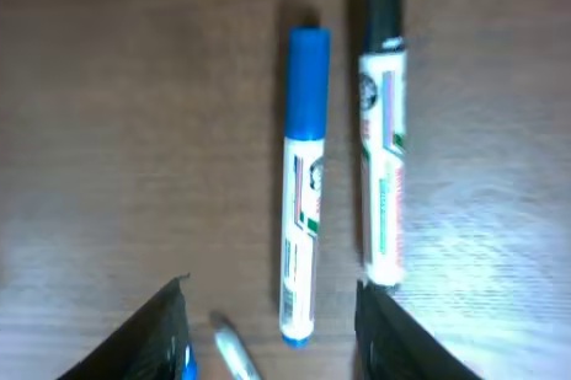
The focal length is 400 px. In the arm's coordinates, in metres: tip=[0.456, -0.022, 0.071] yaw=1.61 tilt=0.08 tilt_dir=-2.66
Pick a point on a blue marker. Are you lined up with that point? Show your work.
Blue marker: pixel (302, 185)
Where the gripper would land: (279, 188)
Error right in the image ≈ 0.009 m
Error up in the image ≈ 0.003 m
Image right, in the arm's axes = (cos(yaw), sin(yaw)) = (cos(1.61), sin(1.61)) = (-0.039, 0.999)
Image up, in the arm's axes = (-sin(yaw), cos(yaw)) = (-0.999, -0.039)
Move = error right · image right + error up · image up = 0.009 · (-0.039, 0.999) + 0.003 · (-0.999, -0.039) = (-0.003, 0.009) m
New position = tip + move = (0.456, -0.022) + (-0.003, 0.009) = (0.453, -0.013) m
Distance to move = √((-0.003)² + 0.009²) = 0.009 m
Lined up (within 0.02 m)? 0.009 < 0.02, so yes
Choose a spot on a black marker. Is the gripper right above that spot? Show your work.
Black marker: pixel (382, 146)
Where the gripper would land: (279, 188)
Error right in the image ≈ 0.037 m
Error up in the image ≈ 0.019 m
Image right, in the arm's axes = (cos(yaw), sin(yaw)) = (cos(1.61), sin(1.61)) = (-0.039, 0.999)
Image up, in the arm's axes = (-sin(yaw), cos(yaw)) = (-0.999, -0.039)
Move = error right · image right + error up · image up = 0.037 · (-0.039, 0.999) + 0.019 · (-0.999, -0.039) = (-0.020, 0.036) m
New position = tip + move = (0.456, -0.022) + (-0.020, 0.036) = (0.436, 0.014) m
Distance to move = √((-0.020)² + 0.036²) = 0.041 m
Lined up (within 0.02 m)? 0.041 ≥ 0.02, so no
